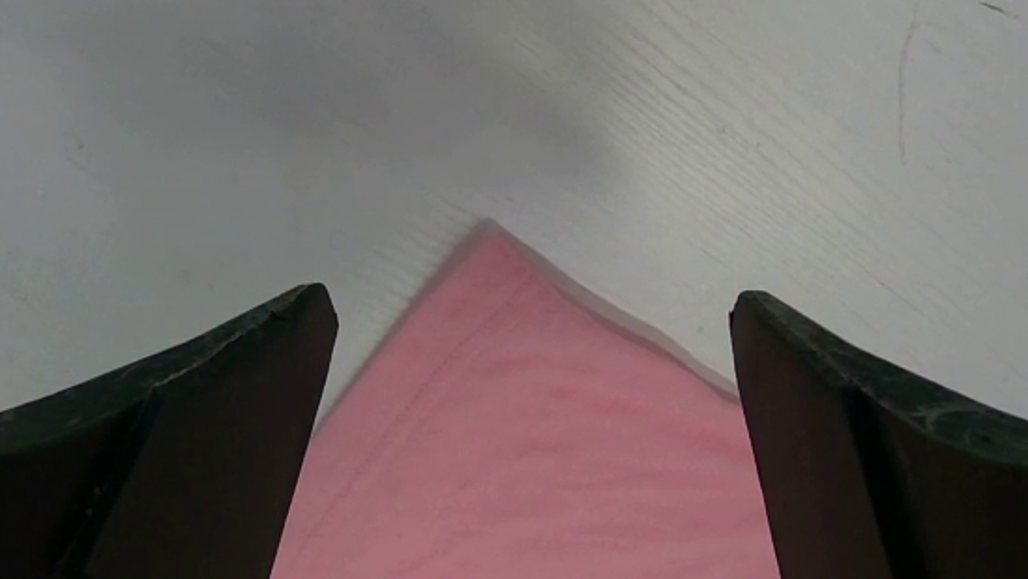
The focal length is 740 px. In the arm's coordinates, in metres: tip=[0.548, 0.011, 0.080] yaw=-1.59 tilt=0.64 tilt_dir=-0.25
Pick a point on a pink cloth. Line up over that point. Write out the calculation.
Pink cloth: at (528, 491)
Spot straight below the gripper: (504, 229)
Gap right in the image: about 0.007 m
Gap up in the image: about -0.087 m
Image right, in the arm's axes = (cos(yaw), sin(yaw)) = (cos(-1.59), sin(-1.59)) = (-0.019, -1.000)
Image up, in the arm's axes = (-sin(yaw), cos(yaw)) = (1.000, -0.019)
Move = gap right * image right + gap up * image up = 0.007 * (-0.019, -1.000) + (-0.087) * (1.000, -0.019) = (-0.087, -0.005) m
Goal = tip + move = (0.548, 0.011) + (-0.087, -0.005) = (0.461, 0.006) m
Length of the move = sqrt((-0.087)^2 + (-0.005)^2) = 0.087 m
Already lined up (within 0.02 m)? 0.087 >= 0.02, so no
